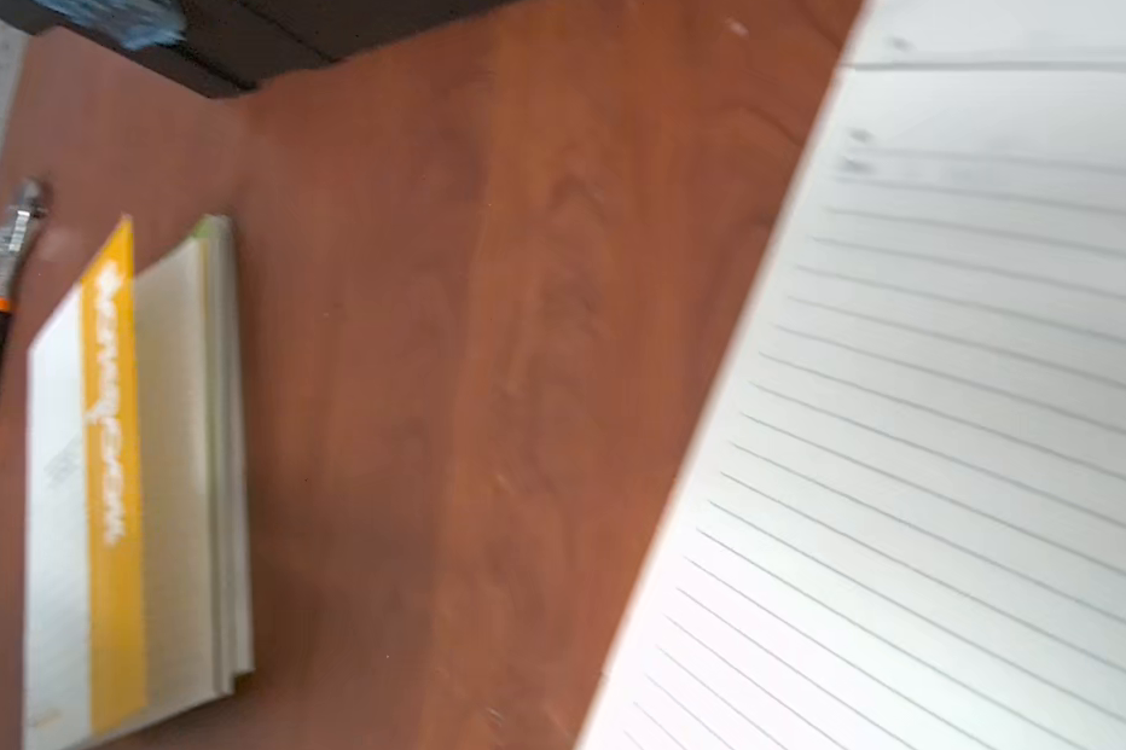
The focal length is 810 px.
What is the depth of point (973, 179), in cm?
20.5
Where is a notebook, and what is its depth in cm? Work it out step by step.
Position in the image: (138, 615)
Endpoints: (137, 274), (137, 728)
Apparent size = 728 − 274 = 454 px
Physical size ≈ 19.9 cm
Distance from the camera = focal length × physical size ÷ apparent size = 810 × 19.9 ÷ 454 = 35.5 cm
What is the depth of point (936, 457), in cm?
19.6
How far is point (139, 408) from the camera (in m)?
0.378
